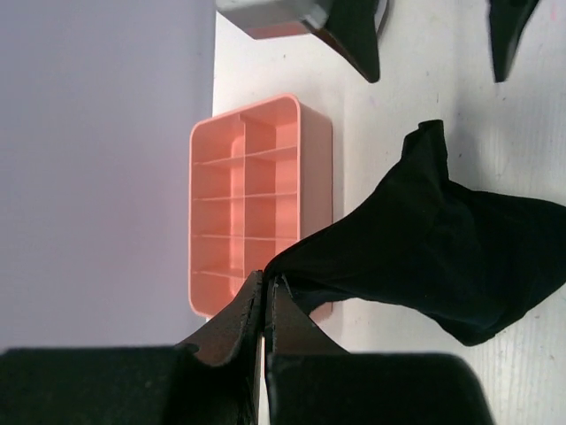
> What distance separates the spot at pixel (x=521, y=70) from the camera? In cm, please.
33.1
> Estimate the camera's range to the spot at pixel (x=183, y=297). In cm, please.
65.0
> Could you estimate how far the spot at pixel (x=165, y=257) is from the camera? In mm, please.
620
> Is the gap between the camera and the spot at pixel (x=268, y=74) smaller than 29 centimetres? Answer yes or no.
No
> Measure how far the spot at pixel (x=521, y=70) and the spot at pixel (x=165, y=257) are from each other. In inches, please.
22.6
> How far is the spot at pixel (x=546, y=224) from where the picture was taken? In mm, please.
306
